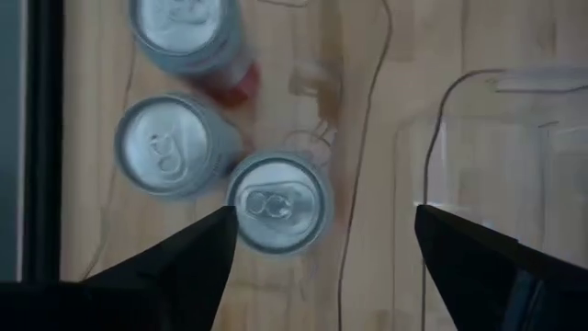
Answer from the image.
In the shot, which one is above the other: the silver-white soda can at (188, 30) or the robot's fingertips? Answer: The silver-white soda can at (188, 30).
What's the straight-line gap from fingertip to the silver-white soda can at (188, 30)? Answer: Approx. 0.129 meters.
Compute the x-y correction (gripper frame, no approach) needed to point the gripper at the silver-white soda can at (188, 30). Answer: Left 0.070 meters, up 0.071 meters.
